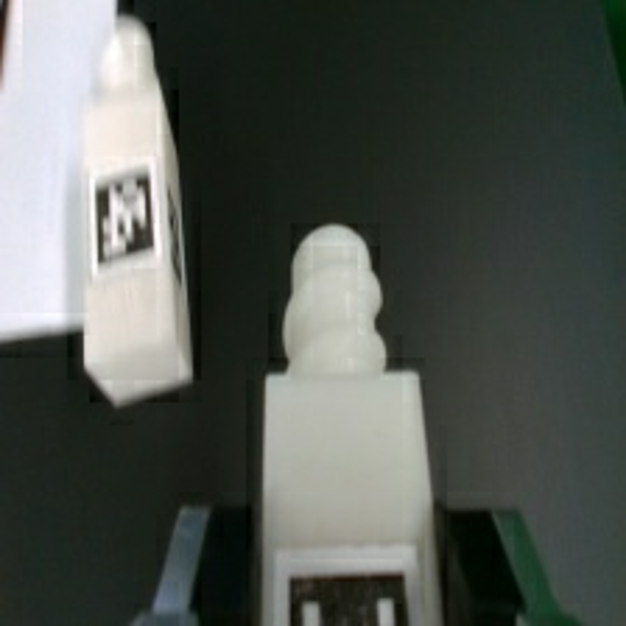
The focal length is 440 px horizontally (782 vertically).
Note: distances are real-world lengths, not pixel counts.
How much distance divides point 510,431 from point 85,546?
0.167 m

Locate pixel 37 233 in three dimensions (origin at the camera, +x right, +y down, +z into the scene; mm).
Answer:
(-115, -17, 183)

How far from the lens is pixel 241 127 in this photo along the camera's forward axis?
0.661 ft

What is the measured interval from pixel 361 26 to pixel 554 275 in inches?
4.37

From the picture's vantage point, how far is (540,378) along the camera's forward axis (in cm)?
18.8

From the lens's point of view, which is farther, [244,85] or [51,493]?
[244,85]

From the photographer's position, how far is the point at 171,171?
0.591 feet

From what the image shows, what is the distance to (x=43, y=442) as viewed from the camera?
16.9 centimetres

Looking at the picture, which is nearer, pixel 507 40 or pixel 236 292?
pixel 236 292

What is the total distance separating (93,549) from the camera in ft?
0.535

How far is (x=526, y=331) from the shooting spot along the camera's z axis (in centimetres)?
19.1

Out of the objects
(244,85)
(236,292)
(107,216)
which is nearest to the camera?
(107,216)

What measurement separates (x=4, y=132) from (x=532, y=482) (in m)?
0.237

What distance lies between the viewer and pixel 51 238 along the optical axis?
183 millimetres

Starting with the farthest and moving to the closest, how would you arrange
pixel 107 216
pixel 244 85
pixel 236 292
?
pixel 244 85
pixel 236 292
pixel 107 216

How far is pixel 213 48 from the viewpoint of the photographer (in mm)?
209

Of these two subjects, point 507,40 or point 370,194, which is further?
point 507,40

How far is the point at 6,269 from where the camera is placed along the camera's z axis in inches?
7.05

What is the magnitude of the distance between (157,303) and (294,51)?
10.2 cm

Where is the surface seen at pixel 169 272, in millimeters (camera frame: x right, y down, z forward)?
(-52, -7, 154)

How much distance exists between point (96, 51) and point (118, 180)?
0.064 meters

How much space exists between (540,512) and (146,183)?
16.8cm

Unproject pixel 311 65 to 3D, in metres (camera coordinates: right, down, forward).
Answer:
(-0.003, -0.065, 0.211)
